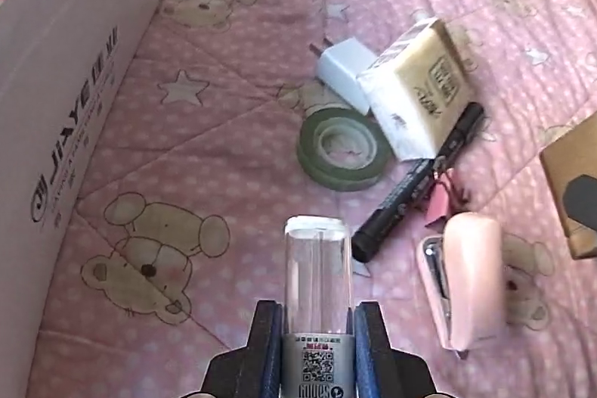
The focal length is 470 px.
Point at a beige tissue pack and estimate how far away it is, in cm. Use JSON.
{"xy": [422, 88], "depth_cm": 22.9}
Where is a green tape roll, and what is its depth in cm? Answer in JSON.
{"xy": [343, 150], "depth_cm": 24.7}
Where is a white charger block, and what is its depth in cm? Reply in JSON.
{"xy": [343, 69], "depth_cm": 25.5}
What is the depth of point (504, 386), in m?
0.19
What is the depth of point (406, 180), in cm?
23.0
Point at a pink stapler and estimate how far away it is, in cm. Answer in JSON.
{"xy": [464, 281], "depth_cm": 18.6}
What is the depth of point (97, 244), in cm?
19.3
